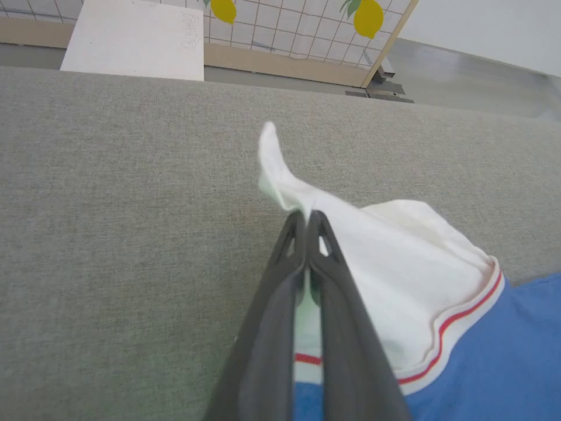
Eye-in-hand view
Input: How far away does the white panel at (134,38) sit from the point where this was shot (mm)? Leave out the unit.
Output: 510
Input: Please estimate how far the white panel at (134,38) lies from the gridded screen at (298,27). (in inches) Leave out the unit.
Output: 14.5
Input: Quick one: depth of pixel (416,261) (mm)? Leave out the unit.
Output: 148
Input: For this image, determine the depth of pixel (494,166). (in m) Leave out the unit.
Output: 0.255
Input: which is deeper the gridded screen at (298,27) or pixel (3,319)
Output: gridded screen at (298,27)
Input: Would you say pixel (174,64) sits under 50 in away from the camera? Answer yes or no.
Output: yes
